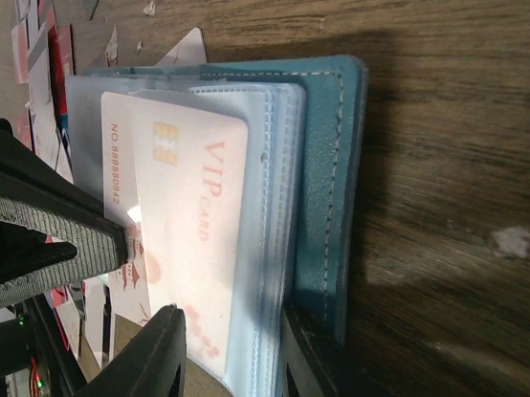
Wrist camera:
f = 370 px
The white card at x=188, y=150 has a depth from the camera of 102 mm.
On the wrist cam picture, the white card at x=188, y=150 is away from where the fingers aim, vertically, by 39 mm up.
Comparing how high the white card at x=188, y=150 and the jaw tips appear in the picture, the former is higher.
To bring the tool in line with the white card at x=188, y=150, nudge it left.
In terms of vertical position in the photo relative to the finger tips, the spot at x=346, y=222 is further up.
